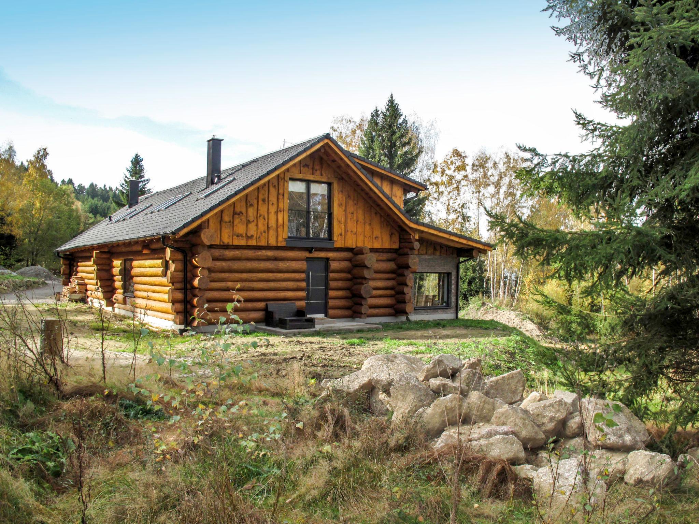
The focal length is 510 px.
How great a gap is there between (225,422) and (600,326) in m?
4.58

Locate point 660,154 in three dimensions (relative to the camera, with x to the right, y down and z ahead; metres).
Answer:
(3.67, -1.27, 5.96)

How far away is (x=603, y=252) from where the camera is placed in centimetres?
480

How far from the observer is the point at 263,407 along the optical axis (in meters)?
5.36

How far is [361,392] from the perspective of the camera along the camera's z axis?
5914 mm

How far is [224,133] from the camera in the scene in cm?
1717

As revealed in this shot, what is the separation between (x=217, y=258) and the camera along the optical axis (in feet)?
43.0

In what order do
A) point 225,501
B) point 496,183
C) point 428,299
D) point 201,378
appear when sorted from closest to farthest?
1. point 225,501
2. point 201,378
3. point 428,299
4. point 496,183

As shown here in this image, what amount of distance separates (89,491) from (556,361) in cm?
495

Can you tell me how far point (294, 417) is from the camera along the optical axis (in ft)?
16.8

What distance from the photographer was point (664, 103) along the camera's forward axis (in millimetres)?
5402

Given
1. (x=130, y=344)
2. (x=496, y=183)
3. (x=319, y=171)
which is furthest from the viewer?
(x=496, y=183)

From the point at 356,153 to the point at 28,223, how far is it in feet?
85.8

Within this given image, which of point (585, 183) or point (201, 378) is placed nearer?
point (201, 378)

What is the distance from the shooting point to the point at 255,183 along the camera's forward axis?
42.8 feet

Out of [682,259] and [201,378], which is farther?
[682,259]

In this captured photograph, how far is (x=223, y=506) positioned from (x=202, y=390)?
1227 millimetres

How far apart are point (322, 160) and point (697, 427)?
11300mm

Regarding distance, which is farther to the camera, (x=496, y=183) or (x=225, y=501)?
(x=496, y=183)

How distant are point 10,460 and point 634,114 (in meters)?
6.94

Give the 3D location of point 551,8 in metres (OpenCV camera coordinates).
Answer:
(2.41, -3.03, 6.03)

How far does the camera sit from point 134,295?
629 inches

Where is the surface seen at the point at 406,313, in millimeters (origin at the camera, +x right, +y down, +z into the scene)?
(1824, 1650, 16125)
